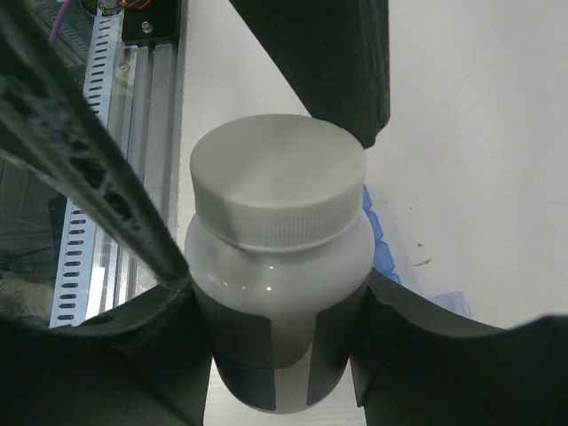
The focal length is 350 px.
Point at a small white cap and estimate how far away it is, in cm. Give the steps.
Pixel: (279, 177)
Endpoints: (193, 182), (362, 182)
Apparent size = 362 - 193 = 169 px
Physical size: about 3.6 cm
Distance from the camera = focal length * physical size / apparent size = 350 * 3.6 / 169 = 7.5 cm
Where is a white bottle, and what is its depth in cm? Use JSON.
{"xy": [280, 241], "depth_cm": 7.0}
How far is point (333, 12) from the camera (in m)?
0.070
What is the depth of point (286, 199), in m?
0.066
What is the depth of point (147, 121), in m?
0.386
